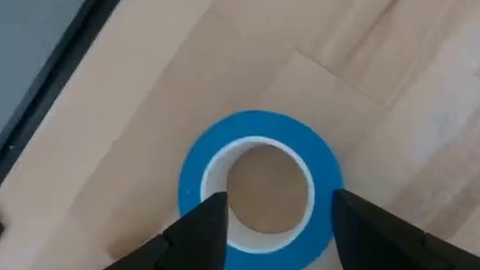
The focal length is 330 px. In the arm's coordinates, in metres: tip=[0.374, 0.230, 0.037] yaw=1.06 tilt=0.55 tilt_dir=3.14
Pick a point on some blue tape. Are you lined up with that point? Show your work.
Blue tape: pixel (276, 264)
Going straight down, the gripper lands at: (293, 197)
Error right in the picture: about -0.005 m
Error up in the picture: about -0.024 m
Picture right, in the arm's axes = (cos(yaw), sin(yaw)) = (cos(1.06), sin(1.06)) = (0.489, 0.872)
Picture up, in the arm's axes = (-sin(yaw), cos(yaw)) = (-0.872, 0.489)
Move = error right * picture right + error up * picture up = -0.005 * (0.489, 0.872) + (-0.024) * (-0.872, 0.489) = (0.018, -0.016) m
New position = tip + move = (0.374, 0.230) + (0.018, -0.016) = (0.392, 0.214) m
Length of the move = sqrt(0.018^2 + (-0.016)^2) = 0.024 m
Lined up (within 0.02 m)? 0.024 >= 0.02, so no
